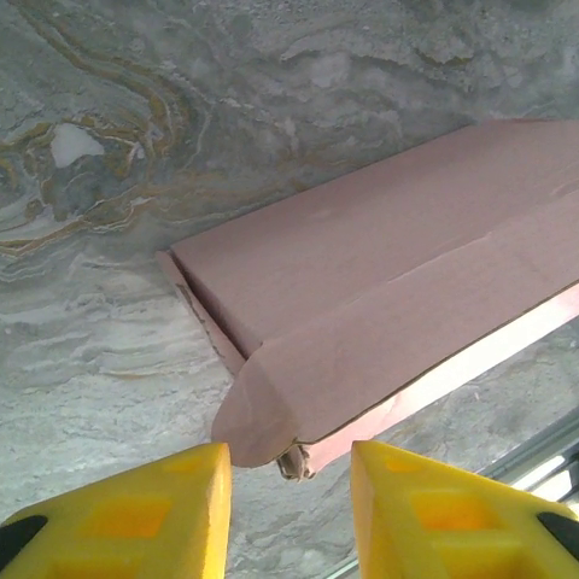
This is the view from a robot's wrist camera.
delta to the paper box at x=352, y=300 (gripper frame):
2cm right / 1cm up / 5cm forward
